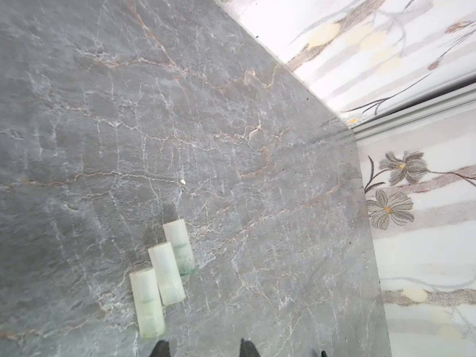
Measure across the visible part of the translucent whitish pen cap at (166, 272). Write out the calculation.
Actual span ≈ 3.6 cm
Edges: (158, 244), (175, 302)
Span in pixels = sqrt((175 - 158)^2 + (302 - 244)^2) = 60 px
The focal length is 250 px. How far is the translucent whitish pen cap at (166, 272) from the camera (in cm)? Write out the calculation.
Distance from the camera = focal length * actual span / span in pixels = 250 * 3.6 / 60 = 15.0 cm
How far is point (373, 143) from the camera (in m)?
0.678
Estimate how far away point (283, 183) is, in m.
0.311
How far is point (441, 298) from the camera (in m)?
0.573
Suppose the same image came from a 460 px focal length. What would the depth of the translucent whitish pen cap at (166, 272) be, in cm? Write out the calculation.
Distance from the camera = focal length * actual span / span in pixels = 460 * 3.6 / 60 = 27.6 cm
